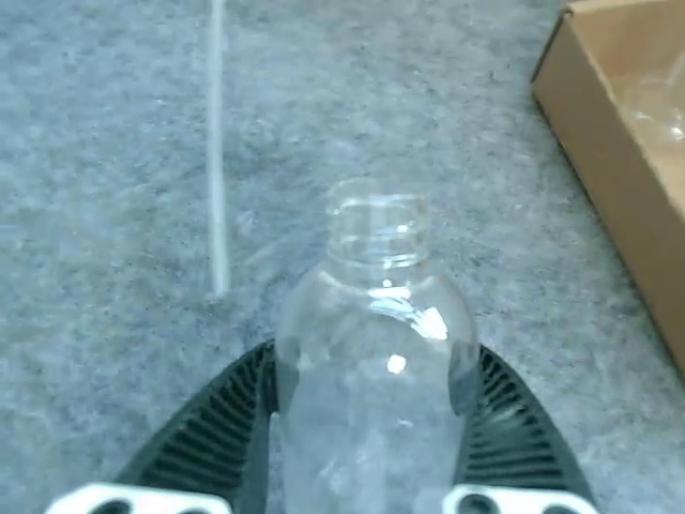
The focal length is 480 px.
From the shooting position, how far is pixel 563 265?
0.19m

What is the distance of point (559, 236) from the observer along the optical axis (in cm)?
19.5

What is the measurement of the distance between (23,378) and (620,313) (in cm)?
21.5

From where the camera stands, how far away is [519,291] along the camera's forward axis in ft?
0.60

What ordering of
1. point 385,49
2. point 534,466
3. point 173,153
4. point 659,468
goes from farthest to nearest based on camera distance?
1. point 385,49
2. point 173,153
3. point 659,468
4. point 534,466

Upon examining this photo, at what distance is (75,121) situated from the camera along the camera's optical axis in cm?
21.4

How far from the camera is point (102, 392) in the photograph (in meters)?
0.17

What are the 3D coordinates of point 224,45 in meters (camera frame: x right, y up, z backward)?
(-0.064, 0.103, -0.236)

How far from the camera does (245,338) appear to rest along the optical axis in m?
0.17

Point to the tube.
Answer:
(216, 149)

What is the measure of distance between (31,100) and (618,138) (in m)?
0.25

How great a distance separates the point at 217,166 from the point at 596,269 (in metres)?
0.16

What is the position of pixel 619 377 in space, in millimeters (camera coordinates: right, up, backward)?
(93, -42, -170)

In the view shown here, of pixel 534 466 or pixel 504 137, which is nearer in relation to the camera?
pixel 534 466

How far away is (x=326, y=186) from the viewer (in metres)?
0.20

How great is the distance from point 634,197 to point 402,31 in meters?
0.14

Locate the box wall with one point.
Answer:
(633, 162)

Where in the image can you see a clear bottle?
(376, 353)

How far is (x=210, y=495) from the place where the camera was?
0.262 feet

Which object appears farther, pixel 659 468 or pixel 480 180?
pixel 480 180
